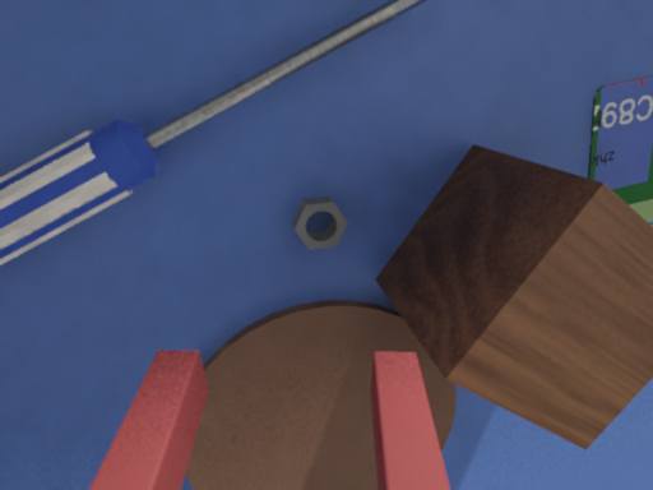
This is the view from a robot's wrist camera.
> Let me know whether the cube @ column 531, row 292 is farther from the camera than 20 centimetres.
No
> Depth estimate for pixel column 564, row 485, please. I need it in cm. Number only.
19.4
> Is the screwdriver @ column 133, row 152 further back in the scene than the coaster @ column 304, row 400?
No
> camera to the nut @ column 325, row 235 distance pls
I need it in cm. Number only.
12.6
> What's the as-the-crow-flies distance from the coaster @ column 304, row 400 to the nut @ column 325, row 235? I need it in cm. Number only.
5.6
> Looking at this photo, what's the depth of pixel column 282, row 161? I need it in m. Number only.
0.120
